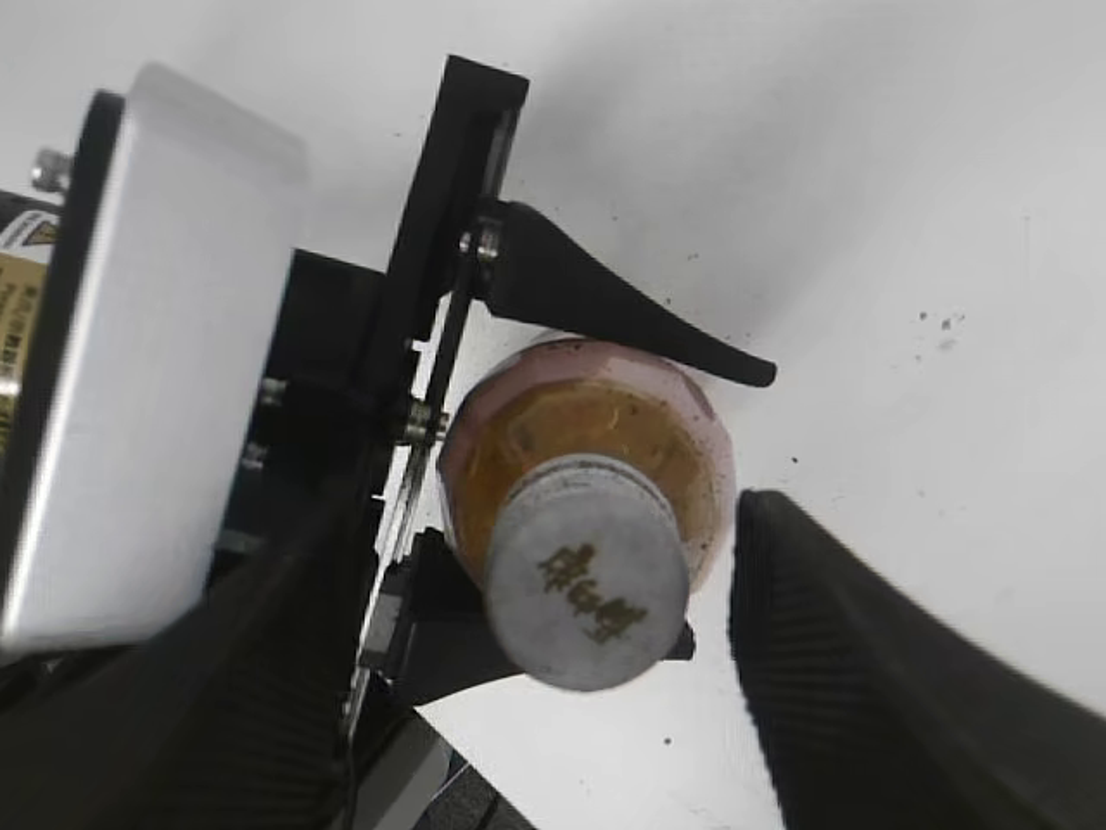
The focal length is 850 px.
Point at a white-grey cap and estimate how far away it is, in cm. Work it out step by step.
Pixel: (584, 578)
Edges: (586, 455), (586, 689)
Size in the image = 689 - 455 = 234 px
Real size: about 3.6 cm
Depth = focal length * real size / size in the image = 850 * 3.6 / 234 = 13.1 cm
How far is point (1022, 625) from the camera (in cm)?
34.4
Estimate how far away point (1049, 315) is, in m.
0.328
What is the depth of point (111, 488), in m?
0.102
